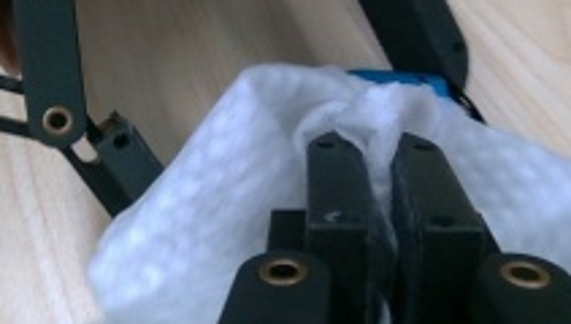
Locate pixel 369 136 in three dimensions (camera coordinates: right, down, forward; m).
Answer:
(0.013, -0.004, 0.091)

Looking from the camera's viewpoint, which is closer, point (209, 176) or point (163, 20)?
point (209, 176)

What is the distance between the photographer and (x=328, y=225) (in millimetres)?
70

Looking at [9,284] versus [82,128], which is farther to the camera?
[9,284]

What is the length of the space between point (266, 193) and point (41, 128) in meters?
0.044

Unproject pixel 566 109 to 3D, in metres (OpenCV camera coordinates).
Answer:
(0.079, -0.015, 0.161)

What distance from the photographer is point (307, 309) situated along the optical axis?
6.1 cm

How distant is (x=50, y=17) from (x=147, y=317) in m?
0.055

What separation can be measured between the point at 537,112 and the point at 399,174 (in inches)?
3.75

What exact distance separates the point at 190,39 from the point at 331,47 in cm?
4.3

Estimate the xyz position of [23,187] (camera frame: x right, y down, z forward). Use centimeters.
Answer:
(-6.8, 0.7, 15.5)

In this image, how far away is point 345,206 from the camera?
0.073m

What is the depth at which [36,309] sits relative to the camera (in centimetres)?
14.0

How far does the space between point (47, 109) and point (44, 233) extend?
0.174 feet

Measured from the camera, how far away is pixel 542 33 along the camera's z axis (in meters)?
0.174

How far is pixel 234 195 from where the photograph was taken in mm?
93

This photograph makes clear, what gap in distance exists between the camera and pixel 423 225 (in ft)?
0.225

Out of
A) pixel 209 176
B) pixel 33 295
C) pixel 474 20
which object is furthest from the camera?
pixel 474 20

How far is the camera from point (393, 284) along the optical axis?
0.082 metres

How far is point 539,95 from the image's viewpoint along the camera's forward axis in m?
0.163

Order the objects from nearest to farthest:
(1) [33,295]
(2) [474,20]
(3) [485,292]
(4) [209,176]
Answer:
(3) [485,292], (4) [209,176], (1) [33,295], (2) [474,20]

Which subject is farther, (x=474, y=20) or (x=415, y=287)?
(x=474, y=20)
